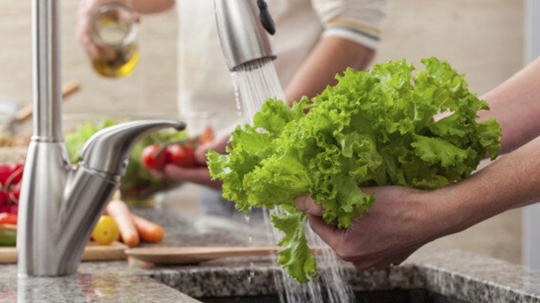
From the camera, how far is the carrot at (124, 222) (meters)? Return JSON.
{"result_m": 1.65}
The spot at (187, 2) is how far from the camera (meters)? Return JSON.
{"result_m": 2.39}
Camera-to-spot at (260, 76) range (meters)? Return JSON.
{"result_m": 1.22}
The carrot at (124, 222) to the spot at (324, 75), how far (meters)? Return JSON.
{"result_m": 0.40}
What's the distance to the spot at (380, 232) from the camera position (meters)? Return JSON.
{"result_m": 1.14}
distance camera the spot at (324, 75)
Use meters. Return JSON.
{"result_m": 1.88}
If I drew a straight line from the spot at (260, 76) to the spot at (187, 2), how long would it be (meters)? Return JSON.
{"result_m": 1.19}
